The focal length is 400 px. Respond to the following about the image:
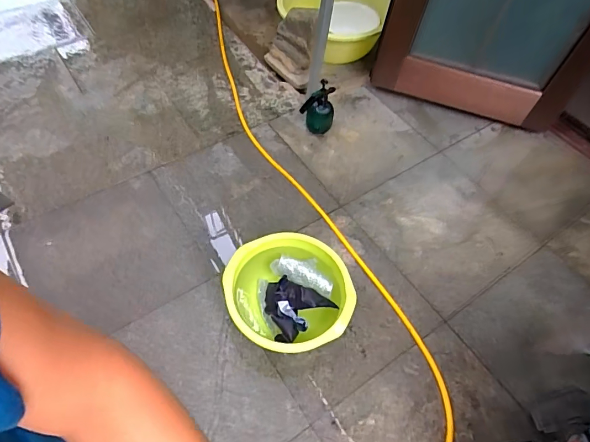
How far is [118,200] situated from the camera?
5.031ft

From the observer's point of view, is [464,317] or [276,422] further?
[464,317]

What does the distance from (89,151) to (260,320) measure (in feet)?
3.25

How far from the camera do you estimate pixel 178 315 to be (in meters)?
1.34

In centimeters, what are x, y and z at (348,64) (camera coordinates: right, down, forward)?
(27.8, -81.5, 206.9)

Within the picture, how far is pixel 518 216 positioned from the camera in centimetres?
172.3

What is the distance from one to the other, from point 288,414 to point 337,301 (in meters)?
0.37

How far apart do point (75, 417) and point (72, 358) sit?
0.05 meters

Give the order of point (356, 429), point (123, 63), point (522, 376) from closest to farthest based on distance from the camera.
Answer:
1. point (356, 429)
2. point (522, 376)
3. point (123, 63)

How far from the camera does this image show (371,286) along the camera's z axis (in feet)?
4.79

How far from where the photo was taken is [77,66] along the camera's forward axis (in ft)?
6.69

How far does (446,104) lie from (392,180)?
53.3 cm

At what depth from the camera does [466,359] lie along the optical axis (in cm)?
132.3

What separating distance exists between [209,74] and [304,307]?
4.186ft

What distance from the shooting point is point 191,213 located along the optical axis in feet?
4.97

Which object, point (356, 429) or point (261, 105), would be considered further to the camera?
point (261, 105)

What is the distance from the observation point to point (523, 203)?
1727mm

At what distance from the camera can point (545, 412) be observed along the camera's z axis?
1.07m

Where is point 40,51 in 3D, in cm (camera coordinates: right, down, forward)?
(-124.7, -83.1, 193.9)

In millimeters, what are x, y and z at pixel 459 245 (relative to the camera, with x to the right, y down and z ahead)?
(666, 100, 1606)

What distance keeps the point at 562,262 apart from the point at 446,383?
0.71 meters

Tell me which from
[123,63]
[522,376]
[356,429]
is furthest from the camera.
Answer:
[123,63]

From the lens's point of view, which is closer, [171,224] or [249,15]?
[171,224]
